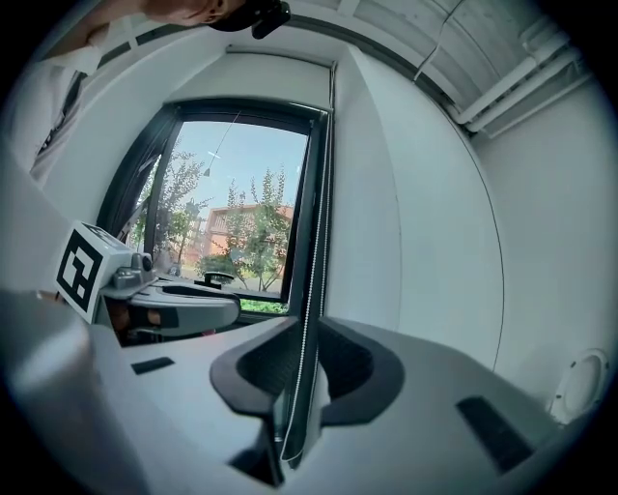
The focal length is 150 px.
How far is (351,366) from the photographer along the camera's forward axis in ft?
0.200

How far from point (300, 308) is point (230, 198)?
19.42 inches

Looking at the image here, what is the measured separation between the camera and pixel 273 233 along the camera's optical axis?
58.0 cm

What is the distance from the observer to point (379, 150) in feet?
0.684

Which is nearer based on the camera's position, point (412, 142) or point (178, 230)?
point (412, 142)

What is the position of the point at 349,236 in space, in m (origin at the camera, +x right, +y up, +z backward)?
(0.079, 0.018, -0.290)

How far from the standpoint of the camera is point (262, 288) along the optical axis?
0.579 metres

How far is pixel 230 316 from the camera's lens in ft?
0.417

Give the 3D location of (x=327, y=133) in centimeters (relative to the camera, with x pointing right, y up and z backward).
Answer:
(6.3, 40.5, -45.3)

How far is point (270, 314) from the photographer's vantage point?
14.25 inches

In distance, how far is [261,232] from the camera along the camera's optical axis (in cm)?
56.9

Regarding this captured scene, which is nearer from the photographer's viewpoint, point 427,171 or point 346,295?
point 427,171

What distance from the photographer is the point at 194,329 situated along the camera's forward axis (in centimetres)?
10.0

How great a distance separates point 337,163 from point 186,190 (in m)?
0.608

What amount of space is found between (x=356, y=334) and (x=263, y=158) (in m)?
0.673

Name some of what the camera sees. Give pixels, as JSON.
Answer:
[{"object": "chain", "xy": [315, 243]}]

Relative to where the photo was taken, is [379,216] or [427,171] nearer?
[427,171]

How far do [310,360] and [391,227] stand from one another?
1.152 ft
